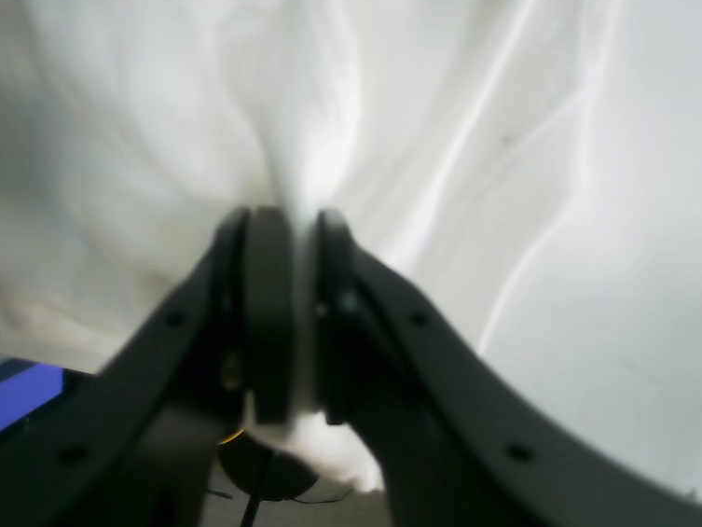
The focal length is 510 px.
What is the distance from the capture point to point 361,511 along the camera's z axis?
988 mm

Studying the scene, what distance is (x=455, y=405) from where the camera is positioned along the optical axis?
0.222 feet

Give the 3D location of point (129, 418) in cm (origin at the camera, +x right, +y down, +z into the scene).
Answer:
(-2.9, 2.0, 6.3)

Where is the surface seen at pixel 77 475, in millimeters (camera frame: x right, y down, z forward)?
(-30, 23, 53)

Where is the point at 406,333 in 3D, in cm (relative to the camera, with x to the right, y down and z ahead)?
(0.8, 1.1, 8.2)

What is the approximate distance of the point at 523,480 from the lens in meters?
0.057

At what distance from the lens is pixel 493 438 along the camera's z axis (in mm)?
62

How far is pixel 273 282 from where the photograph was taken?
93mm

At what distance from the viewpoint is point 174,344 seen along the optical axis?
0.077 metres

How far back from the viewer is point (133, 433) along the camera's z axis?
6.1 centimetres

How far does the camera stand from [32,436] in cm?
5.9

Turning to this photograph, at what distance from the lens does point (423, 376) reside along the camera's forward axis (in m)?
0.072
